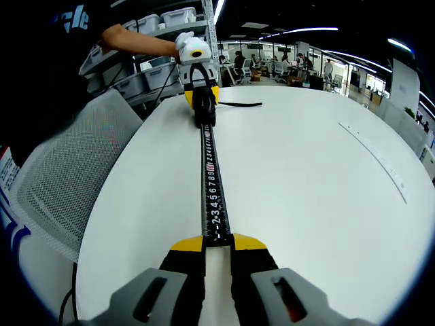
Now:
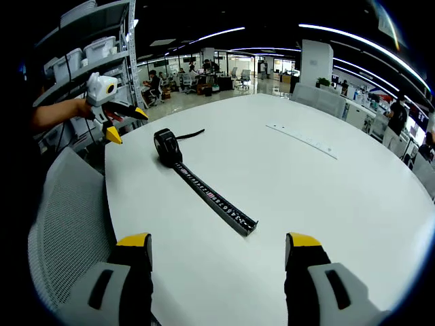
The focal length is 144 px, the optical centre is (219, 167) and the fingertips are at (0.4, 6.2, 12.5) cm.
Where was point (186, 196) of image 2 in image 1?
[189, 160]
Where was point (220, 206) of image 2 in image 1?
[208, 185]
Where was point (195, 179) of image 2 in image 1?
[210, 145]
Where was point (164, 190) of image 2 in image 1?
[176, 147]
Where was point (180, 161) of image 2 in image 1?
[211, 125]
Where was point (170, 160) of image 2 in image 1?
[200, 120]
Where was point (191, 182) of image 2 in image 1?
[204, 147]
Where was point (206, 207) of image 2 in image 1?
[199, 178]
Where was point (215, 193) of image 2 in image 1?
[217, 168]
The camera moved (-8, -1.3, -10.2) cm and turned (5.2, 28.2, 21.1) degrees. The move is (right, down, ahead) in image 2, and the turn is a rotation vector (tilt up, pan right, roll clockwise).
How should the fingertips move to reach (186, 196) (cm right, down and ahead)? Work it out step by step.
Same point in image 1: (189, 160)
Lens distortion: small
Corrected for the turn = (189, 160) rotated by (-5.2, -28.2, -21.1) degrees = (102, 203)
Disparity in x = 102 - 186 = -84 px
Pixels from centre = 102 - 219 = -117 px
Depth = (focal length * move right - pixels from centre * move ahead) / disparity = (144 * (-8) - (-117) * (-10.2)) / (-84) = (-1152 - 1193.4) / (-84) = -2345.4 / (-84) = 27.9 cm
Right of the camera ~ -6.7 cm
Down from the camera ~ 5.7 cm
Offset = (right, down, depth) - fingertips = (-6.7, 5.7, 27.9) - (0.4, 6.2, 12.5) = (-7.1, -0.5, 15.4) cm
Between the fingers? no
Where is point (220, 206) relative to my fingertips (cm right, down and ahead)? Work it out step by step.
Same point in image 1: (208, 185)
Lens distortion: small
Corrected for the turn = (208, 185) rotated by (-5.2, -28.2, -21.1) degrees = (140, 221)
Disparity in x = 140 - 220 = -80 px
Pixels from centre = 140 - 219 = -79 px
Depth = (focal length * move right - pixels from centre * move ahead) / disparity = (144 * (-8) - (-79) * (-10.2)) / (-80) = (-1152 - 805.8) / (-80) = -1957.8 / (-80) = 24.5 cm
Right of the camera = (x - centre x) * depth / focal length = (220 - 219) * 24.5 / 144 = 0.2 cm
Down from the camera = (y - centre y) * depth / focal length = (206 - 167) * 24.5 / 144 = 6.6 cm
Offset = (right, down, depth) - fingertips = (0.2, 6.6, 24.5) - (0.4, 6.2, 12.5) = (-0.2, 0.4, 12.0) cm
Between the fingers? no
